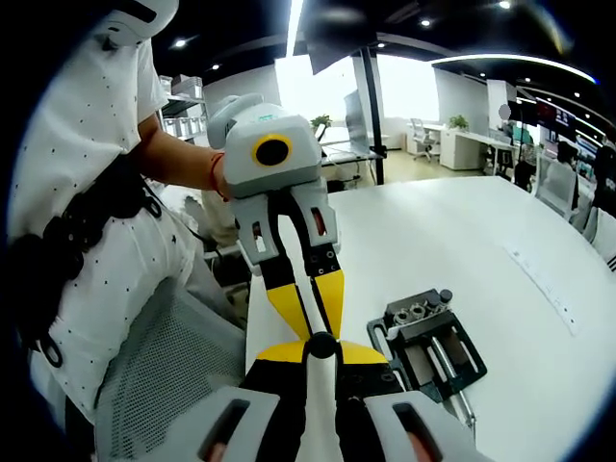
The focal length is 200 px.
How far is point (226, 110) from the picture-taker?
120 millimetres

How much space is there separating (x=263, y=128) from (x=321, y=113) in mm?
4341

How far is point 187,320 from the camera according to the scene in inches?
8.88

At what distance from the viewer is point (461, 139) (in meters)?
2.59

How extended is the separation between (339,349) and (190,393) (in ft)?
0.76

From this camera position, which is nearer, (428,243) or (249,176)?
(249,176)

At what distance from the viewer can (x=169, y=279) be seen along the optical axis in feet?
0.73

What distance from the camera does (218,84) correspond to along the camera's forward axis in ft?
9.46

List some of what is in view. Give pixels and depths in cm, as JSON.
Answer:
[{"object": "small dark rubber stopper", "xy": [323, 345], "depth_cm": 11.3}]

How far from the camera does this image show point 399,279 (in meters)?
0.34

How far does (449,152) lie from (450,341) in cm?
392.4

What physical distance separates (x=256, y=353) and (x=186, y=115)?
131.02 inches

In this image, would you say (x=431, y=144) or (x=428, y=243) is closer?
(x=428, y=243)

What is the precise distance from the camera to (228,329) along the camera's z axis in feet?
0.91

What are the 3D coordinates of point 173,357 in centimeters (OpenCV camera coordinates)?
(-18.5, 14.5, 18.3)

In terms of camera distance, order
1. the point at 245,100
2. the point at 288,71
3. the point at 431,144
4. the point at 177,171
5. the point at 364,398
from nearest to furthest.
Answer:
the point at 364,398, the point at 245,100, the point at 177,171, the point at 288,71, the point at 431,144

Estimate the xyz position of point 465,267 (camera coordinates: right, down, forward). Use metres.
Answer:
(0.298, 0.045, 0.333)

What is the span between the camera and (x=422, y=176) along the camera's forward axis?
109.80 inches
